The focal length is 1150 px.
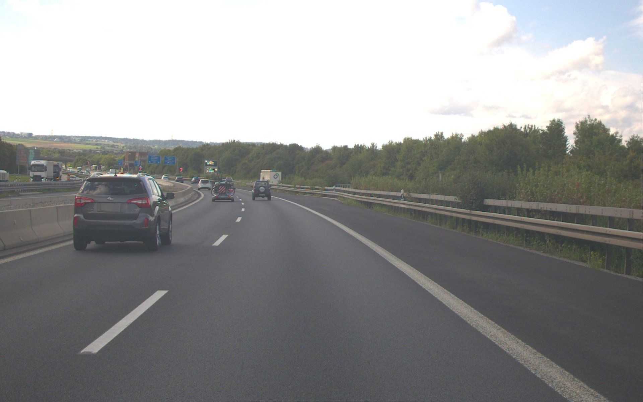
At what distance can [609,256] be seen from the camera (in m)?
24.9

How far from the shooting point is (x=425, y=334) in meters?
11.9

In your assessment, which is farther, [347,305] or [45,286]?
[45,286]

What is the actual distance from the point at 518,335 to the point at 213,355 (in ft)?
11.1

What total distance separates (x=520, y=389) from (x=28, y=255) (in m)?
16.4

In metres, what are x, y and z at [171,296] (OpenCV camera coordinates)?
(-2.00, 1.34, 15.50)

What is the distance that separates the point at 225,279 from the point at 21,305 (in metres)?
4.44

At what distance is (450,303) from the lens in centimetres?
1494

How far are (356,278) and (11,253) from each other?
30.0ft

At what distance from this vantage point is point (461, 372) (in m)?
9.49

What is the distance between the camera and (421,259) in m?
23.8

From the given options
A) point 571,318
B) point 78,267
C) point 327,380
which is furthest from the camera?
point 78,267

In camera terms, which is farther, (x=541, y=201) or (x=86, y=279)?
(x=541, y=201)

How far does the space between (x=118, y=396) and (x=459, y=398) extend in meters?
2.45

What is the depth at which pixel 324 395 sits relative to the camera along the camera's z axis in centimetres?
836

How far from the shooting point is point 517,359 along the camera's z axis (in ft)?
33.7

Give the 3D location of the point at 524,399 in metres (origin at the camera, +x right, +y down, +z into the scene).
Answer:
(1.47, 1.44, 8.20)

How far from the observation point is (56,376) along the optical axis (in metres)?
9.07

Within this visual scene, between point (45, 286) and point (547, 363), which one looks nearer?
point (547, 363)

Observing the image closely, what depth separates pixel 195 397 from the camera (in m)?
8.33

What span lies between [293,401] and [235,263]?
46.3 ft

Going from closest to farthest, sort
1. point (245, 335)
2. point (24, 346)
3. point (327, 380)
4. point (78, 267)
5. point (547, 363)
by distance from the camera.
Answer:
point (327, 380)
point (547, 363)
point (24, 346)
point (245, 335)
point (78, 267)

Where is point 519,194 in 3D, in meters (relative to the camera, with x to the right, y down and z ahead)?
(6.60, -0.09, 37.79)
